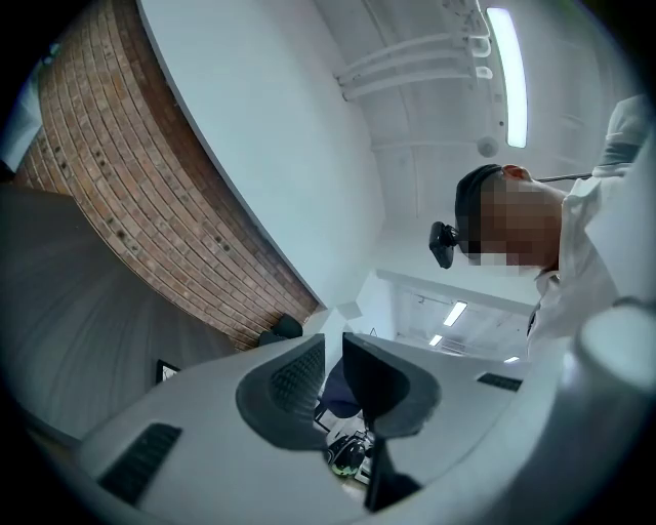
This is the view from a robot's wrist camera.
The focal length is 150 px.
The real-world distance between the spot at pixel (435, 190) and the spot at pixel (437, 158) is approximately 0.40 m.
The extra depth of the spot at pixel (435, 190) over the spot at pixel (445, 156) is 0.35 m.
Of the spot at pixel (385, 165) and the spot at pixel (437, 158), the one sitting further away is the spot at pixel (385, 165).
